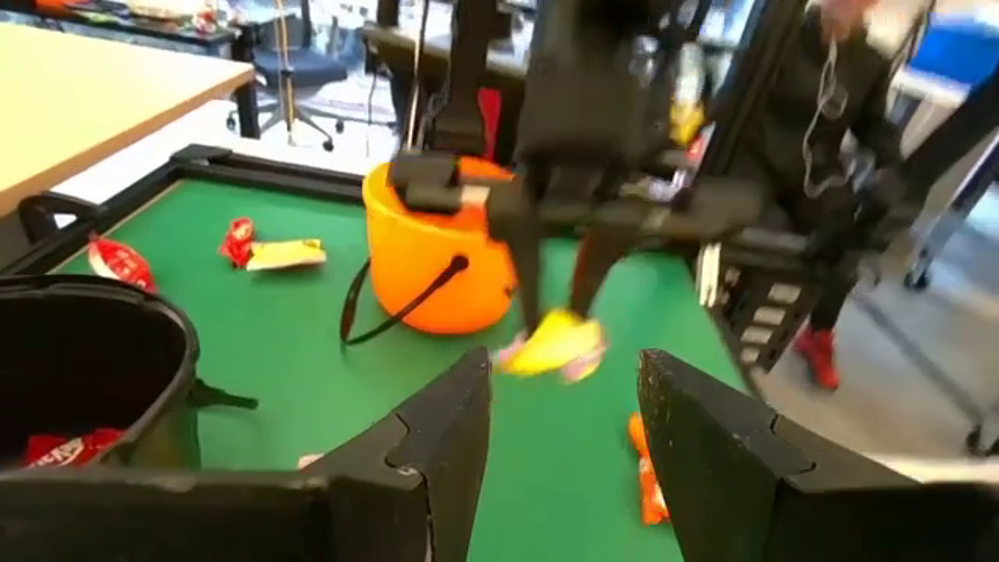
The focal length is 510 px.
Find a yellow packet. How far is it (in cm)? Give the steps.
Position in the image: (297, 252)
Edge pixels: (251, 256), (324, 252)
Apparent size = √((324 − 251)² + (256 − 252)²) = 73 px
True size ≈ 7.6 cm
Distance from the camera = focal length × true size ÷ apparent size = 510 × 7.6 ÷ 73 = 53.1 cm
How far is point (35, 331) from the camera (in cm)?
30.7
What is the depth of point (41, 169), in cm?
60.2
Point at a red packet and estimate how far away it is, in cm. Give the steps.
Position in the image: (119, 264)
Edge pixels: (88, 252), (150, 273)
Apparent size = √((150 − 88)² + (273 − 252)²) = 65 px
True size ≈ 6.8 cm
Distance from the camera = focal length × true size ÷ apparent size = 510 × 6.8 ÷ 65 = 53.4 cm
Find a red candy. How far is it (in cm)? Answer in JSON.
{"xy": [234, 248], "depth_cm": 55.1}
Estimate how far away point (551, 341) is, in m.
0.25
